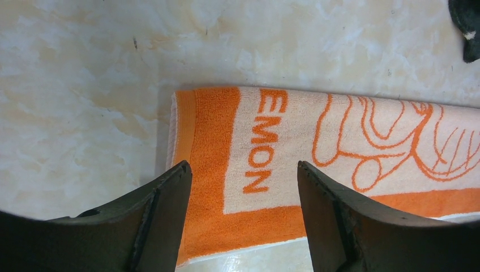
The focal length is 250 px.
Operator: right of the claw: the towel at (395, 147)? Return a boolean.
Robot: true
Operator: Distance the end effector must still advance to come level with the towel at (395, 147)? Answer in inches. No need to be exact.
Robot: Roughly 4 inches ahead of the tips.
